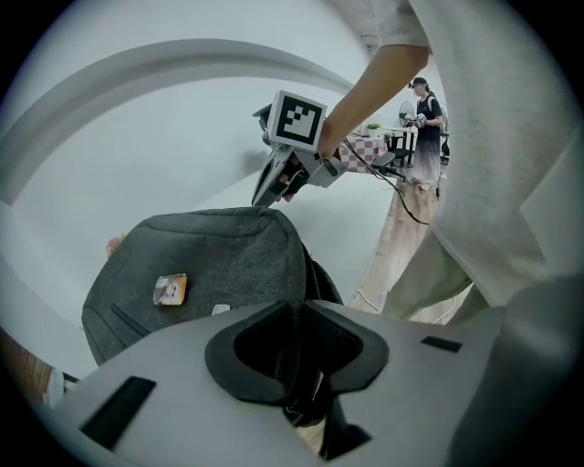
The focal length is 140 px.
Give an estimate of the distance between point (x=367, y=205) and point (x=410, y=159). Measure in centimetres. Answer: 301.2 centimeters.
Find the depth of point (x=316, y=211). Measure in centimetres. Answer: 28.4 centimeters.
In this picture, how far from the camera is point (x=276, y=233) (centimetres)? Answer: 16.6 centimeters.
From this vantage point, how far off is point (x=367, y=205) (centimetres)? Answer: 26.3 centimeters.
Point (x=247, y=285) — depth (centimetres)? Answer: 14.0 centimeters.
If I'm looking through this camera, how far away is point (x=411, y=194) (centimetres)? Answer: 147.6 centimeters.
